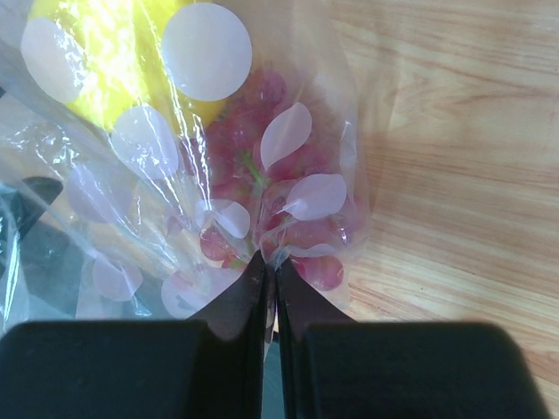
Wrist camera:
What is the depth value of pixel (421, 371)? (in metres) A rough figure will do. The camera sees pixel (421, 371) at a depth of 0.03 metres.
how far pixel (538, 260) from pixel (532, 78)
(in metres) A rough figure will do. Pixel (538, 260) and pixel (532, 78) are 0.08 metres apart.
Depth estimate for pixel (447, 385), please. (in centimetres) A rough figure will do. Pixel (447, 385) appears at a camera distance of 3 centimetres.
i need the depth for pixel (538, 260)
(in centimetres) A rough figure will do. From the lens, pixel (538, 260) is about 15 centimetres away.
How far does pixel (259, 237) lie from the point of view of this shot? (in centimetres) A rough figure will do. Pixel (259, 237) sits 13 centimetres from the camera.
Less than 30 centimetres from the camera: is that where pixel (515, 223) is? Yep.
